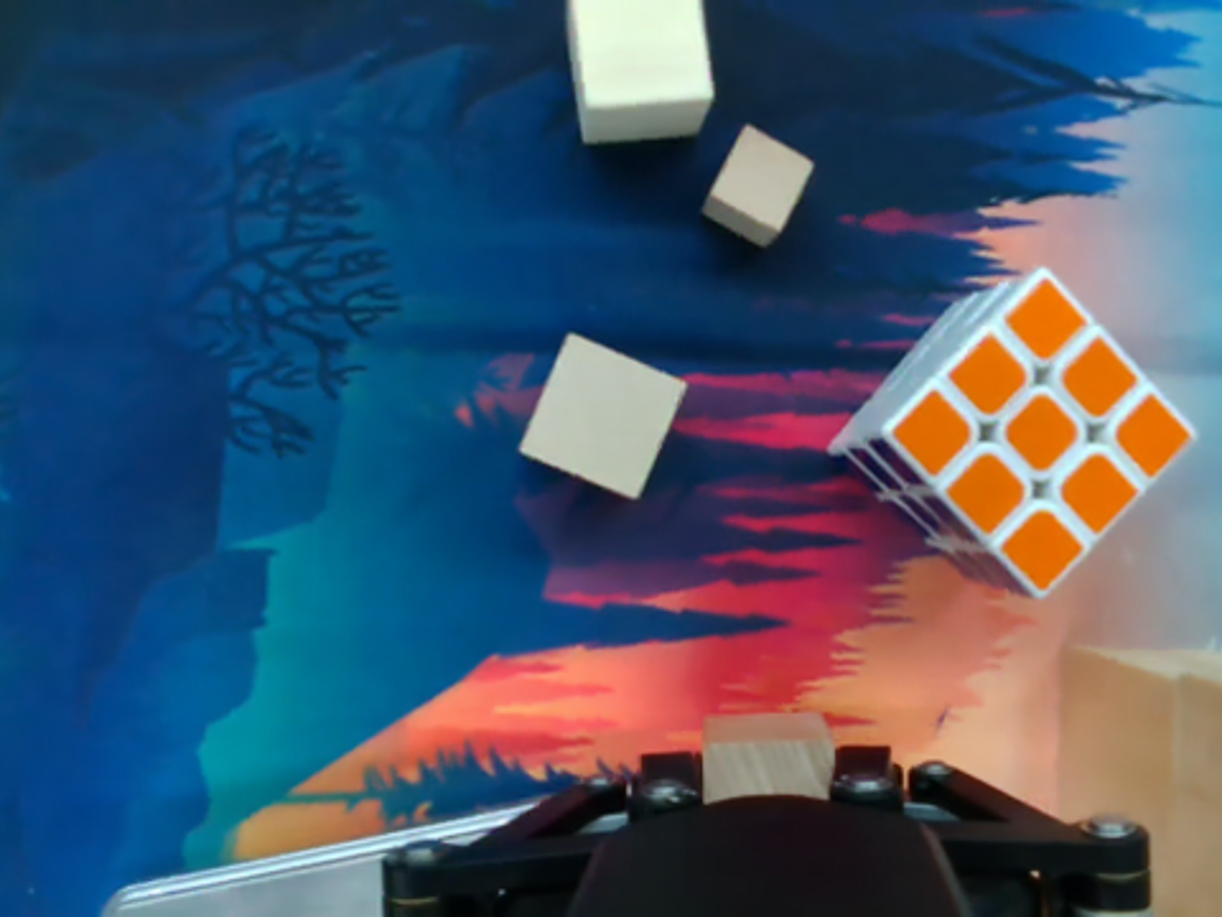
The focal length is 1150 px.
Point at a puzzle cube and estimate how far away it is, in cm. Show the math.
Position in the image: (1014, 434)
Edge pixels: (925, 528), (1108, 336)
Size in pixels = √((1108 − 925)² + (528 − 336)²) = 265 px
Real size ≈ 6.3 cm
Distance = focal length × real size / size in pixels = 1150 × 6.3 / 265 = 27.3 cm
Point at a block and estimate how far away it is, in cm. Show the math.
Position in the image: (607, 403)
Edge pixels: (542, 392), (661, 443)
Size in pixels = √((661 − 542)² + (443 − 392)²) = 129 px
Real size ≈ 3.0 cm
Distance = focal length × real size / size in pixels = 1150 × 3.0 / 129 = 26.7 cm
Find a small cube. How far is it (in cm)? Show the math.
Position in the image: (767, 169)
Edge pixels: (736, 231), (779, 144)
Size in pixels = √((779 − 736)² + (231 − 144)²) = 97 px
Real size ≈ 2.4 cm
Distance = focal length × real size / size in pixels = 1150 × 2.4 / 97 = 28.5 cm
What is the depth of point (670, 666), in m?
0.302
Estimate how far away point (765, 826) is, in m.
0.126
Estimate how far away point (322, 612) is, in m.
0.286
